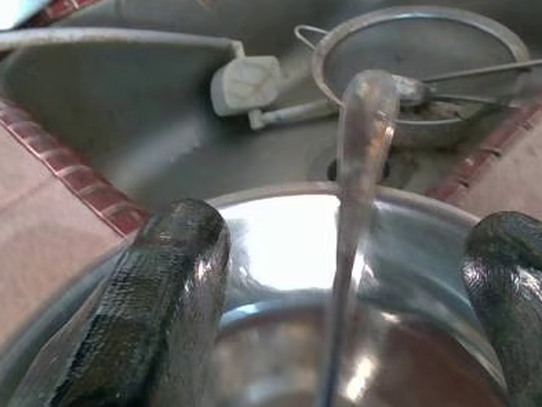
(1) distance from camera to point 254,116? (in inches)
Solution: 19.5 inches.
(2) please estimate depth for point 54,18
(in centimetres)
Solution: 39.7 centimetres.
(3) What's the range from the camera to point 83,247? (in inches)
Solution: 8.0 inches.
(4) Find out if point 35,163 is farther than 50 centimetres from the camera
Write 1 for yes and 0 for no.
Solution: 0
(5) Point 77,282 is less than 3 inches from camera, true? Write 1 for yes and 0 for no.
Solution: 0
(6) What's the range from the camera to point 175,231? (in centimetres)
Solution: 8.9 centimetres.
